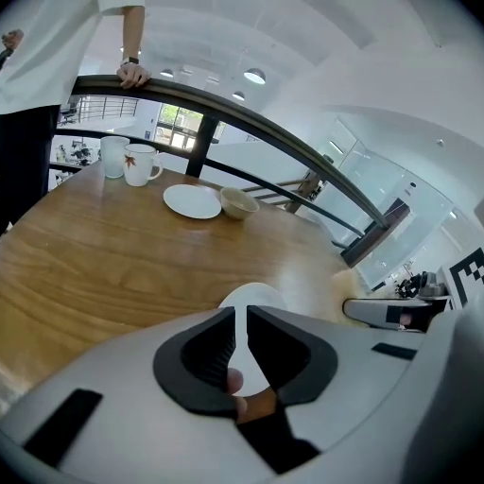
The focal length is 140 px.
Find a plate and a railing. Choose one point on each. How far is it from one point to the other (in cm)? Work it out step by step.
Plate: at (194, 202), depth ≈ 35.4 cm
Railing: at (215, 108), depth ≈ 35.9 cm
Difference in the image plane ≈ 32.8 cm
Depth difference = 35.9 - 35.4 = 0.5 cm
Total distance = √(difference in the image plane² + depth difference²) = √(32.8² + 0.5²) = 32.8 cm
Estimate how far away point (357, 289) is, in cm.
15.7
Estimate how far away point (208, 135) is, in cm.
43.6
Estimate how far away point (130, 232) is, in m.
0.220
